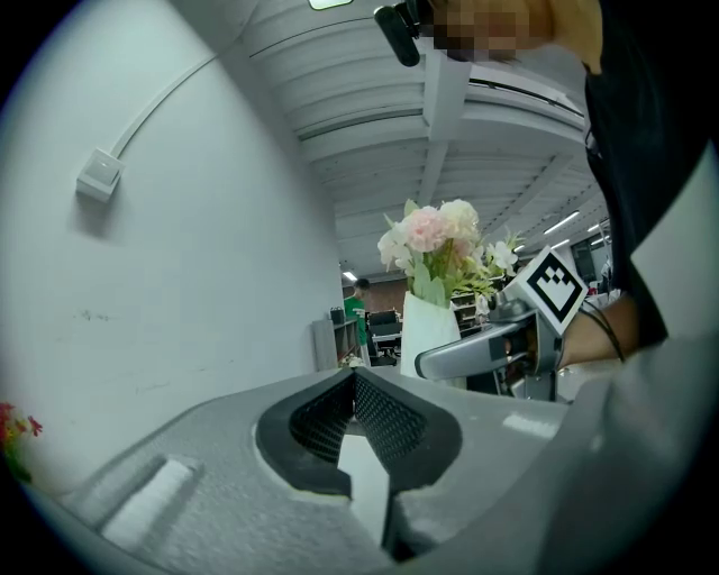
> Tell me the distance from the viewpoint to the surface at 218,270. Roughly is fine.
45 centimetres
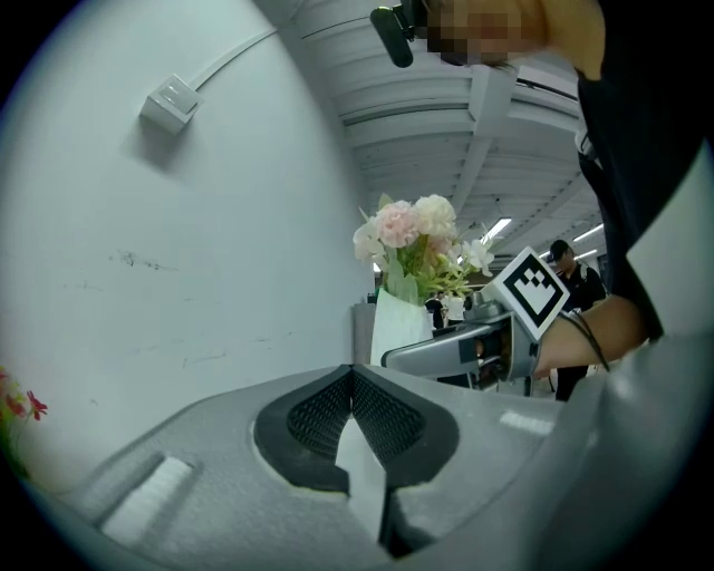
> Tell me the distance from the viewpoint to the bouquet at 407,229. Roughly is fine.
13 centimetres
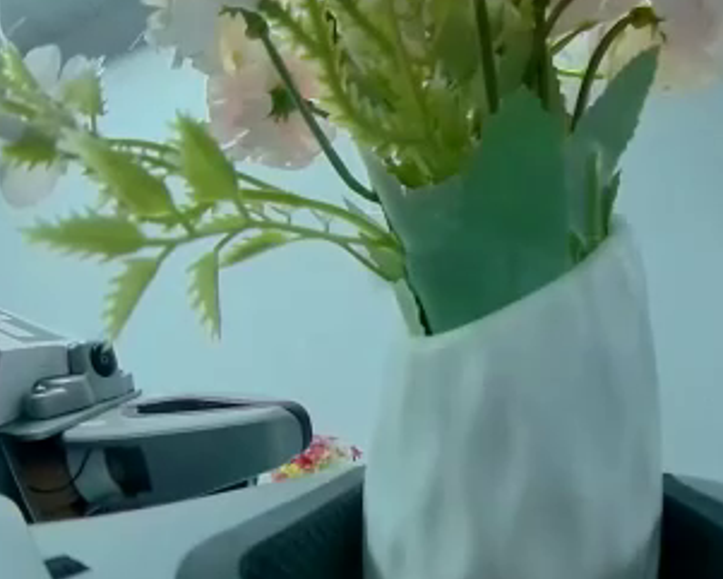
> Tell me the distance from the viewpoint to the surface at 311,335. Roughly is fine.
81 centimetres
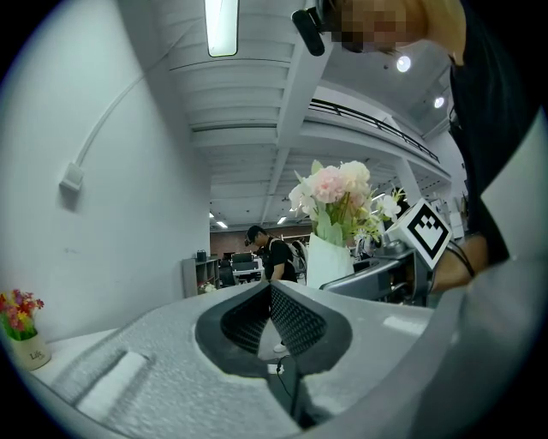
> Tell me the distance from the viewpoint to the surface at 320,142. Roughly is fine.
156 centimetres
